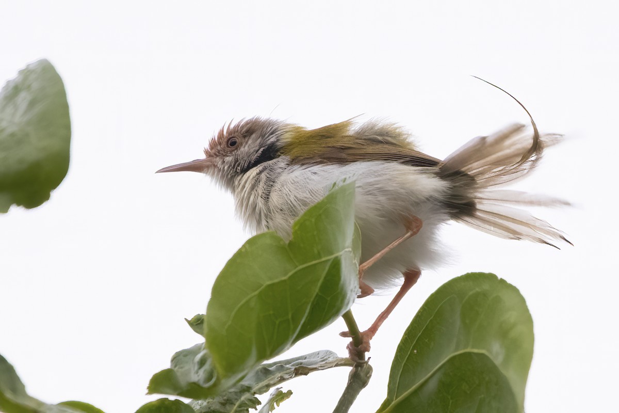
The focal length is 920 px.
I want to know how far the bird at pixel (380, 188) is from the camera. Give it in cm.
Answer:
23.9 centimetres.
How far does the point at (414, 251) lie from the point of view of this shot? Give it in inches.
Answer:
It's roughly 10.1 inches from the lens.
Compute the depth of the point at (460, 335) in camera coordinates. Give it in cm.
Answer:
The camera is 17.9 centimetres from the point at (460, 335).
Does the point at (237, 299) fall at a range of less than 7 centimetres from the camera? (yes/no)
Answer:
no
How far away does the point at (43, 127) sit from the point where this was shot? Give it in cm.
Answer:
It's about 16.8 centimetres away.
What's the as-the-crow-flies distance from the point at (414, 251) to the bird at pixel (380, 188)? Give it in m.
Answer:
Roughly 0.027 metres.
